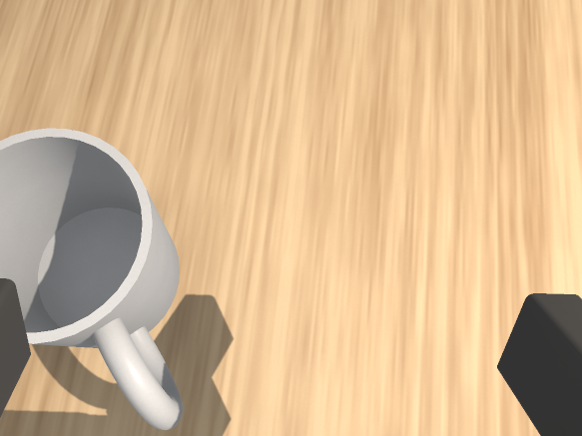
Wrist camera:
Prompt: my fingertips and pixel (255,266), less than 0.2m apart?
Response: Yes.

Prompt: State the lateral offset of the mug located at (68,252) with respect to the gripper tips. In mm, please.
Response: Left: 80mm.

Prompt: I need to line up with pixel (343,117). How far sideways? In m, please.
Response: Right: 0.050m.

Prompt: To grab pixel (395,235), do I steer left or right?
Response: Right.

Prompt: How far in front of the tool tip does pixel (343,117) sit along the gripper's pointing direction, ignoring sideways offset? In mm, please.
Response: 162mm.

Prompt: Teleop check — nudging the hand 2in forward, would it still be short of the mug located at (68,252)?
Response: Yes.

